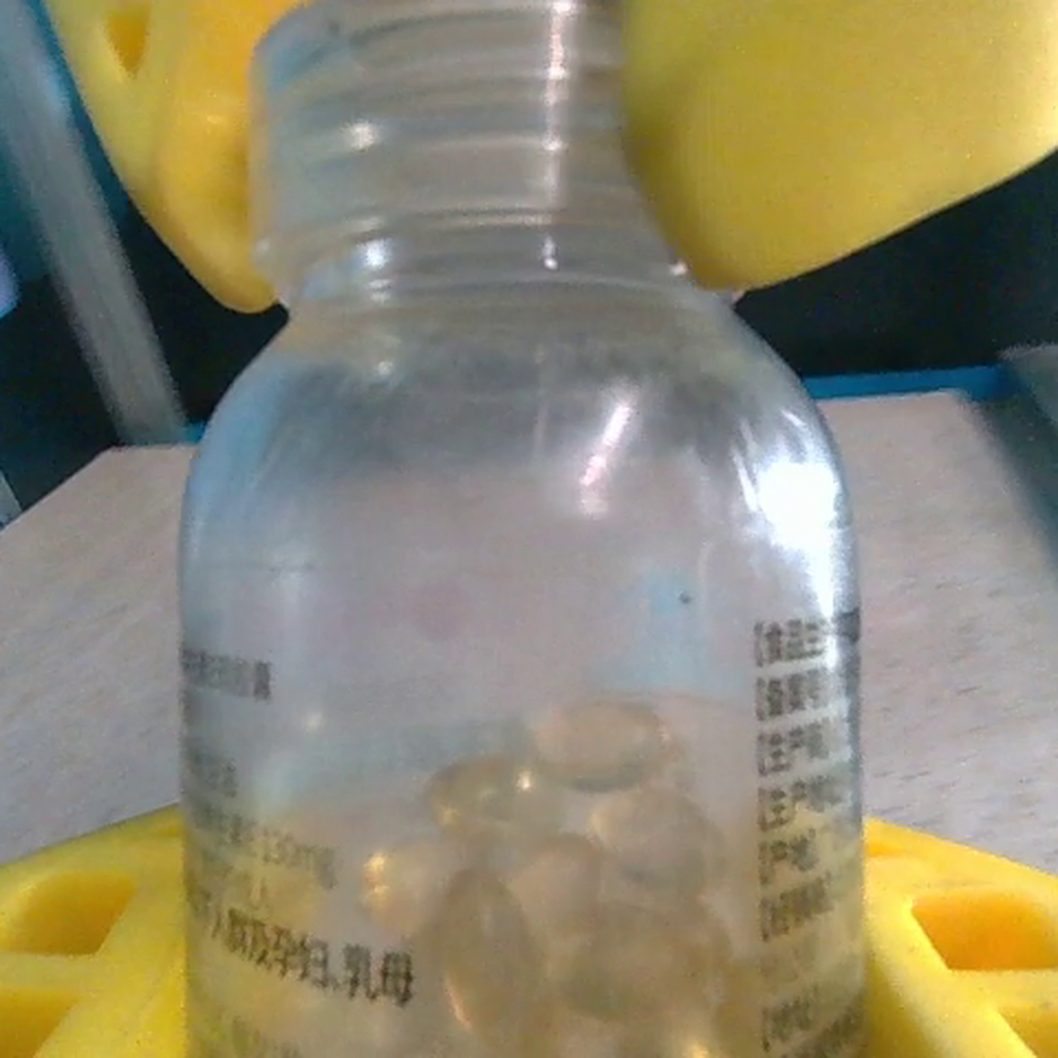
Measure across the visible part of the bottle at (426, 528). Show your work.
Real size ≈ 4.9 cm
Opposite edges: (181, 528), (849, 528)
Size in pixels = 849 − 181 = 668 px
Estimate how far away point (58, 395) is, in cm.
72.5
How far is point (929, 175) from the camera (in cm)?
5.2
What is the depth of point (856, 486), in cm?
50.4
